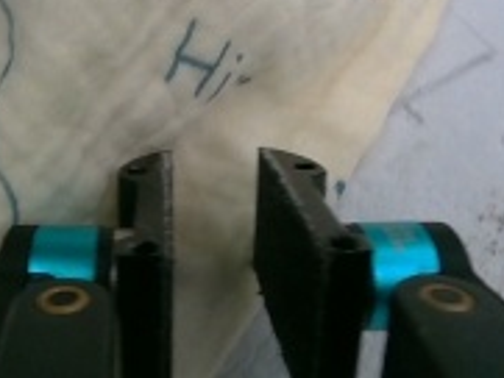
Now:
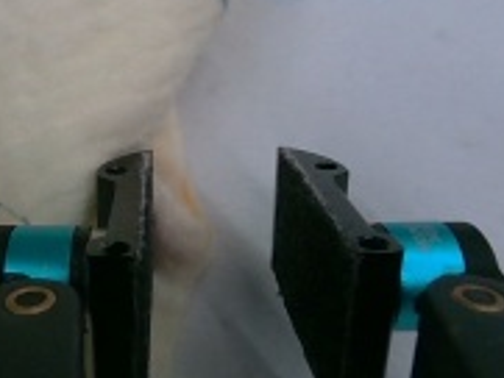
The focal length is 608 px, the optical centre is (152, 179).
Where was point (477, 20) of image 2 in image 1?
out of view
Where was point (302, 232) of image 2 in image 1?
on the gripper
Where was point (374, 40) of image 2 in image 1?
out of view
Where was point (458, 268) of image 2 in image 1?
on the gripper
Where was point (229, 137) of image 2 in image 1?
out of view
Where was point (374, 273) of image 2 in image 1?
on the gripper
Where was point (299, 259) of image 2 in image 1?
on the gripper
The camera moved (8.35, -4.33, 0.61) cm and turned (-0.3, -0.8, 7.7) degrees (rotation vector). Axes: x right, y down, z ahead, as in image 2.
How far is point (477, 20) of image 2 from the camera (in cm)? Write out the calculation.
Match in image 1: out of view, so can't triangulate
Estimated depth: about 12.4 cm
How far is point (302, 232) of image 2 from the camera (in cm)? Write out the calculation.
Match in image 1: it moves with the camera, so can't triangulate
Estimated depth: about 8.2 cm
